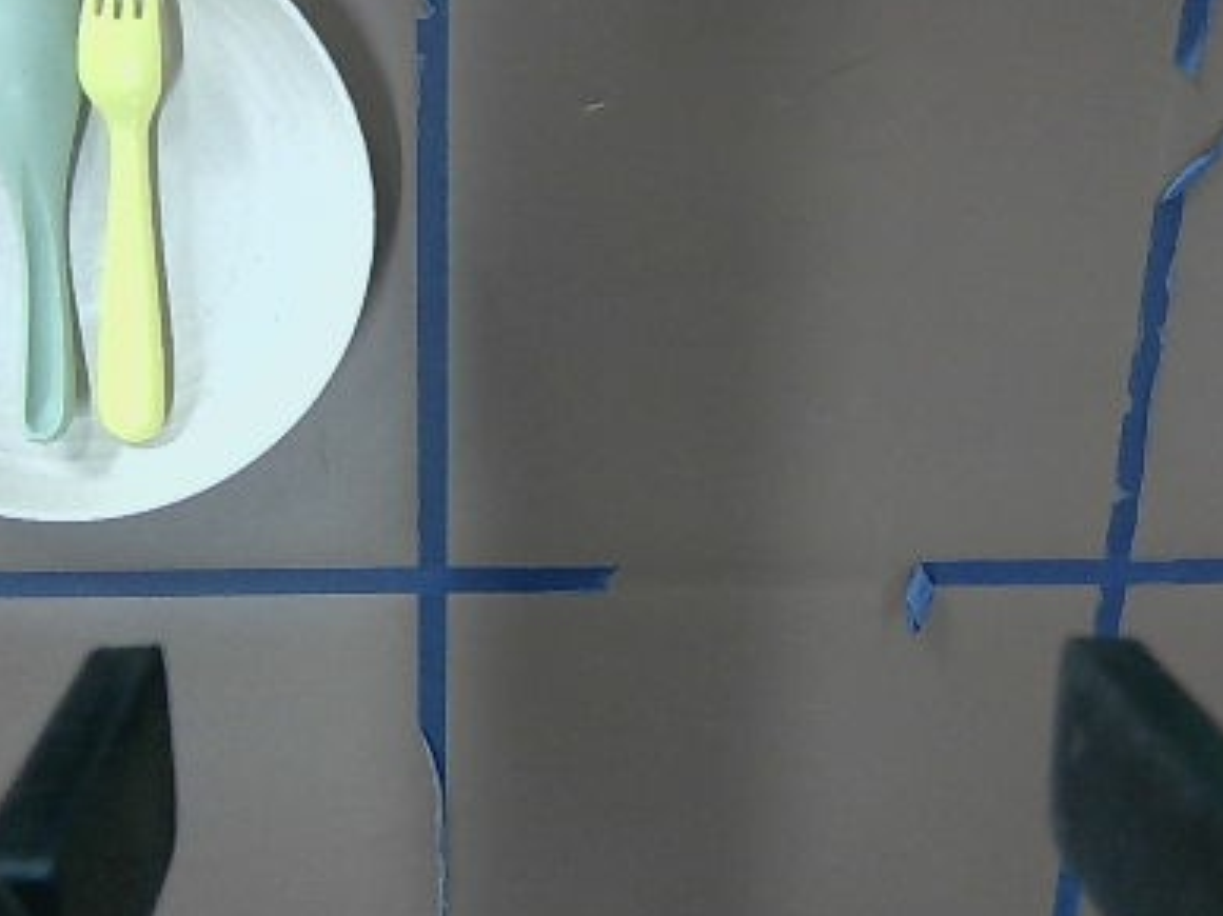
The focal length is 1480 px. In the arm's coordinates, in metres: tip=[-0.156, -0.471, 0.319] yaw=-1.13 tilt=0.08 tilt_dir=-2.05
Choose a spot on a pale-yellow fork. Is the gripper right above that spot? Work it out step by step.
Pale-yellow fork: pixel (124, 229)
Spot straight below the gripper: (509, 165)
Error right in the image ≈ -0.121 m
Error up in the image ≈ -0.015 m
Image right, in the arm's axes = (cos(yaw), sin(yaw)) = (cos(-1.13), sin(-1.13)) = (0.427, -0.904)
Image up, in the arm's axes = (-sin(yaw), cos(yaw)) = (0.904, 0.427)
Move = error right × image right + error up × image up = -0.121 × (0.427, -0.904) + (-0.015) × (0.904, 0.427) = (-0.065, 0.103) m
New position = tip + move = (-0.156, -0.471) + (-0.065, 0.103) = (-0.221, -0.368) m
Length of the move = √((-0.065)² + 0.103²) = 0.122 m
Lined up (within 0.02 m)? 0.122 ≥ 0.02, so no
